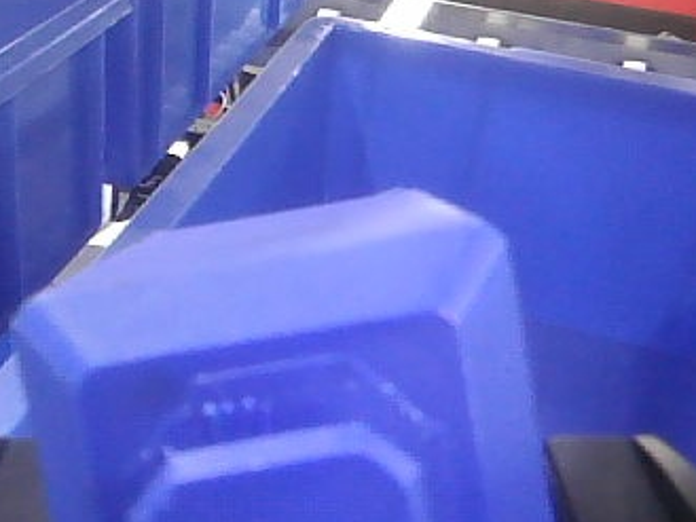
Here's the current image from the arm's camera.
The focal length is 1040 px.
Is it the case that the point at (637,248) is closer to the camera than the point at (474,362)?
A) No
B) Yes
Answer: A) No
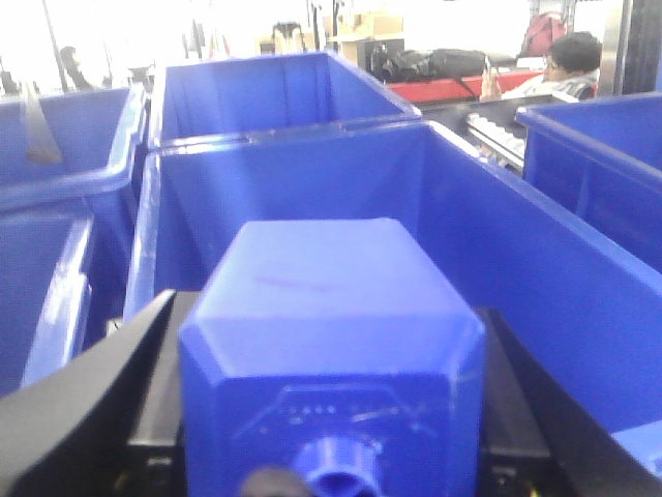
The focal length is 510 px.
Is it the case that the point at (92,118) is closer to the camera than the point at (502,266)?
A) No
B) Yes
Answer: A) No
